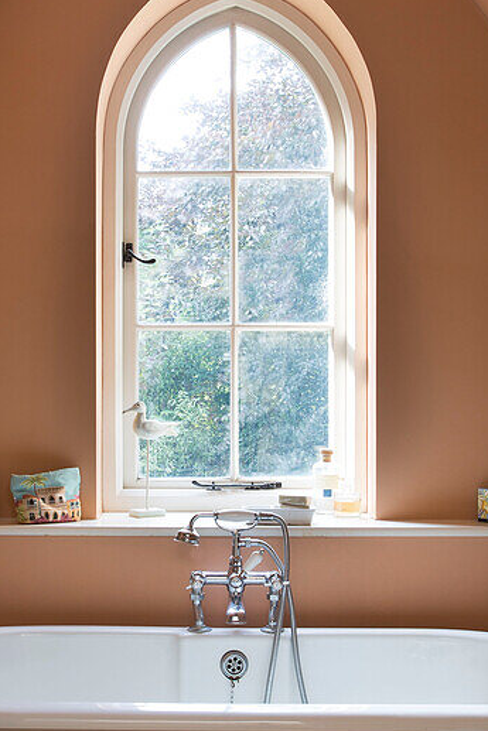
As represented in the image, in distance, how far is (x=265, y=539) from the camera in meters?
3.05

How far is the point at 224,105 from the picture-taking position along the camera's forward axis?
3.51 m

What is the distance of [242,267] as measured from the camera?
348 centimetres

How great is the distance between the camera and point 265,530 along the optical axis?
121 inches

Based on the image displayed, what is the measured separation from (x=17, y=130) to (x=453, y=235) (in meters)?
1.32

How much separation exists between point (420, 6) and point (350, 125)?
408 mm

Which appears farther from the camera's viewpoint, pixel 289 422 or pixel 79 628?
pixel 289 422

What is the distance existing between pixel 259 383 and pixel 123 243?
61 centimetres

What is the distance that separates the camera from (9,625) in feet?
9.81

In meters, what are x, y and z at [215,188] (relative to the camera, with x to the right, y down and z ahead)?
(-0.09, -0.56, 3.49)

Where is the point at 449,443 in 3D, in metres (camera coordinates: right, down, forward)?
(0.60, 0.23, 3.21)

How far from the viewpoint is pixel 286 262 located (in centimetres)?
349

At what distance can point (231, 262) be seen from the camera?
3468mm

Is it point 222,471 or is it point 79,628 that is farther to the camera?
point 222,471

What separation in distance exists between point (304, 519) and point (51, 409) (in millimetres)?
808

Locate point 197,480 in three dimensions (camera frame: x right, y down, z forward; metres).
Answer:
(-0.15, 0.36, 3.41)

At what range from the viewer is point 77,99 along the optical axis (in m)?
3.25

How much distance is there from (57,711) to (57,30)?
6.57 ft

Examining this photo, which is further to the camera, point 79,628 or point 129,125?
point 129,125

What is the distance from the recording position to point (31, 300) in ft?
10.5

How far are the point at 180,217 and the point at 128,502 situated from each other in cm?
91
